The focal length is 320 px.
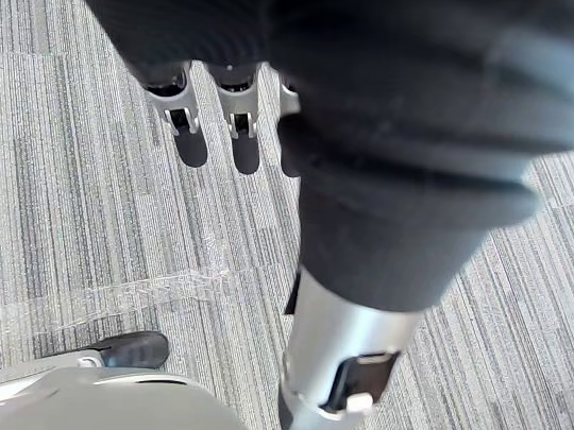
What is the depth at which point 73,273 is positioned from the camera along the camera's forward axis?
562 mm

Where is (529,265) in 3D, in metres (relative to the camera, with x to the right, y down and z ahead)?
(0.703, 0.149, 0.937)

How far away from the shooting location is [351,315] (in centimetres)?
6.8

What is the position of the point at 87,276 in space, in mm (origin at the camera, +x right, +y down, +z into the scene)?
(-356, 111, 566)

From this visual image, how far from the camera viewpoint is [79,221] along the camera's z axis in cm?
58.7

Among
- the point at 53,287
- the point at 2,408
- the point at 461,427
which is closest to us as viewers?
the point at 2,408

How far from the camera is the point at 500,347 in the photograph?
0.818 meters

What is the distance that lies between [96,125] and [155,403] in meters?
0.660

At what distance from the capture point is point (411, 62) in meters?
0.040

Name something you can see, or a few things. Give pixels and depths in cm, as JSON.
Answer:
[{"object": "ribbed cover", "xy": [380, 82], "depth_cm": 4.2}]

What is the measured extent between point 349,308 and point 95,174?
0.680 meters

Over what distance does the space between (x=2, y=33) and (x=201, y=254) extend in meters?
0.618

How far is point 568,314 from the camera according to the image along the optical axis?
3.088ft

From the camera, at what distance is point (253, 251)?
62.4 cm

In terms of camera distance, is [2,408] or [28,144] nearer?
[2,408]

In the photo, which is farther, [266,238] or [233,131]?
[266,238]

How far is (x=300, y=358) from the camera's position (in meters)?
0.086

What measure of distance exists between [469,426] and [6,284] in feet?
3.199
